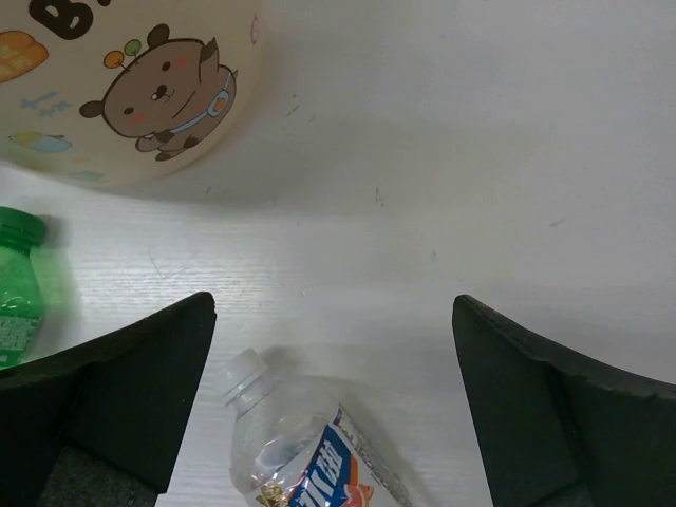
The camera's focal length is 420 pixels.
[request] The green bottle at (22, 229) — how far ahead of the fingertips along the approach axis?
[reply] 0.094m
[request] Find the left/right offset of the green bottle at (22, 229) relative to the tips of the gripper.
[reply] 0.200m to the left
